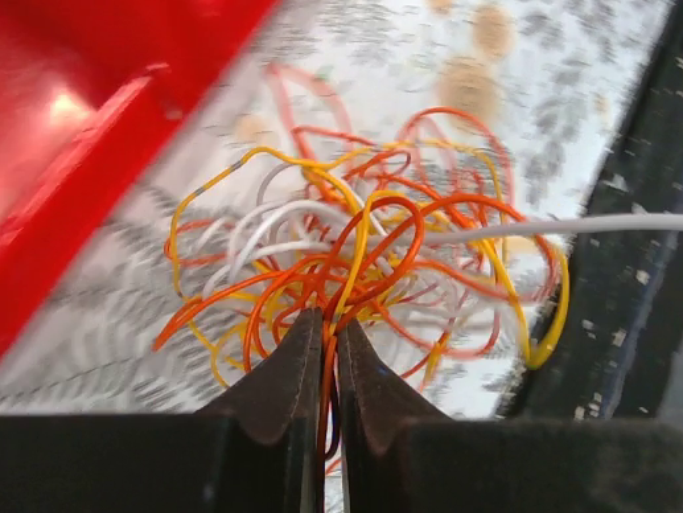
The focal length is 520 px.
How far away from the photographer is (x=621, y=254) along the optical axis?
1.137 feet

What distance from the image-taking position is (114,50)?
16.5 cm

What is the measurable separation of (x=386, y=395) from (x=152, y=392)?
0.474 ft

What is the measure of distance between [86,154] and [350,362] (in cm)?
11.1

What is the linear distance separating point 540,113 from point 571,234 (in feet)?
0.26

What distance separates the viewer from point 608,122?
1.106 ft

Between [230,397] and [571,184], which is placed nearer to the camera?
[230,397]

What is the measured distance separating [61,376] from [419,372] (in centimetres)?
16.2

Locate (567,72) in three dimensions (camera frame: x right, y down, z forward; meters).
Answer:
(0.139, -0.113, 0.319)

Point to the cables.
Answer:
(359,253)

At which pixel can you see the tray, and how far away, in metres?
[44, 115], 0.182 metres

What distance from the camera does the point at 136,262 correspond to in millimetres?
199

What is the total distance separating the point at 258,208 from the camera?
0.718ft

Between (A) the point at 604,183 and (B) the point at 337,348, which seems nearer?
(B) the point at 337,348

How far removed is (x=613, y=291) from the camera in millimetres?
342

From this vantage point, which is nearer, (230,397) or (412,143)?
(230,397)

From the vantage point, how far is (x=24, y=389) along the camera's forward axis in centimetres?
18.0

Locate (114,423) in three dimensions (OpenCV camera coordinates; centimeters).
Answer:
(-1.5, 1.1, 3.3)

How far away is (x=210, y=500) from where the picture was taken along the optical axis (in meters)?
0.04
